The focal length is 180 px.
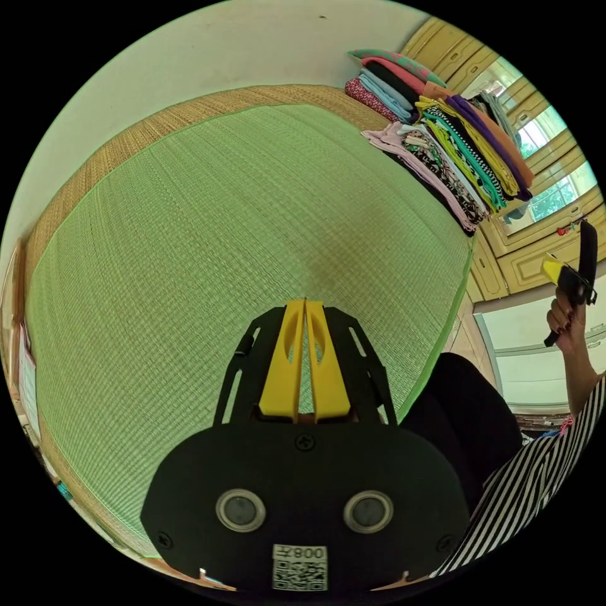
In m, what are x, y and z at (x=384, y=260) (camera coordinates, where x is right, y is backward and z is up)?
(0.133, -0.281, 0.083)

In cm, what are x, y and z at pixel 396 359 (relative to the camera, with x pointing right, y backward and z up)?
(14.1, -25.0, -7.9)

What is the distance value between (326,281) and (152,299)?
0.246 meters

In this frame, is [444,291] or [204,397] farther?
[444,291]

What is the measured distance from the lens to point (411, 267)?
0.971 feet

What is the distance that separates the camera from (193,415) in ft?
0.576

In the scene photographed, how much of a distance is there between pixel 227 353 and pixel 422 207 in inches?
21.01

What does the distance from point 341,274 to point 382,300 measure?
0.256 feet

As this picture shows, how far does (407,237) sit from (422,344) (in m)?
0.213

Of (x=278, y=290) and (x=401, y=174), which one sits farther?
(x=401, y=174)

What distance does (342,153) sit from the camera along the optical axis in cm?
32.8

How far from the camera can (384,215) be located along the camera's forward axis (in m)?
0.307

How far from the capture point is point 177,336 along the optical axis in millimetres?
190

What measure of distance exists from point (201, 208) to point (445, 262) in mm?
510

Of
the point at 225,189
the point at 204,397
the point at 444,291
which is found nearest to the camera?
the point at 204,397

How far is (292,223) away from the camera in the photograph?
25.4 centimetres

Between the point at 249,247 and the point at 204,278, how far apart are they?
0.246 feet

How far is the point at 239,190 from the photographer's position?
9.67 inches

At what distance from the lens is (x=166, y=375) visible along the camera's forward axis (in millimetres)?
177

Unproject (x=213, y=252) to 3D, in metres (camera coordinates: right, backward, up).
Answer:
(-0.129, -0.219, 0.077)

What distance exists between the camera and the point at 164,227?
0.205 m

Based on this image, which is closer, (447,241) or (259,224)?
(259,224)

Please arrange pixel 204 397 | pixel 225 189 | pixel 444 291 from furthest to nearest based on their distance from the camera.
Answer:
pixel 444 291 → pixel 225 189 → pixel 204 397
